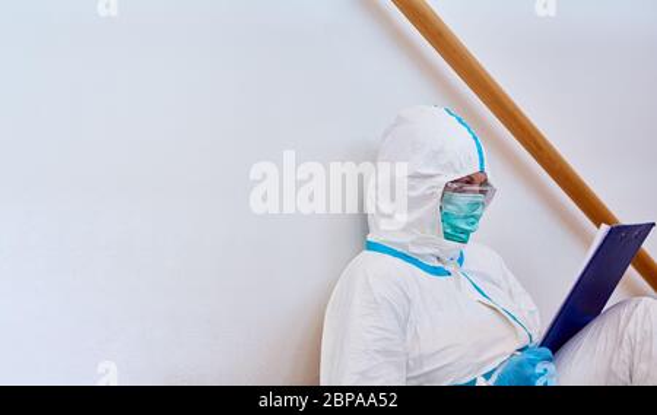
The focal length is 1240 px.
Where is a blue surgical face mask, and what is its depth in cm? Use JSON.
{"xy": [462, 215], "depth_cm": 239.1}
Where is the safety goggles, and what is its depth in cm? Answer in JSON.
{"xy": [473, 190], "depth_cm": 241.7}
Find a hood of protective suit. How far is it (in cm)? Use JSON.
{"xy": [425, 179], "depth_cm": 236.1}
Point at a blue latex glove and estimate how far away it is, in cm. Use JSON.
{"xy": [527, 368], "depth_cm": 227.8}
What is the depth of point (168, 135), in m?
2.339
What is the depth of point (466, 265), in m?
2.496
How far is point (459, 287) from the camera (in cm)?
240.6
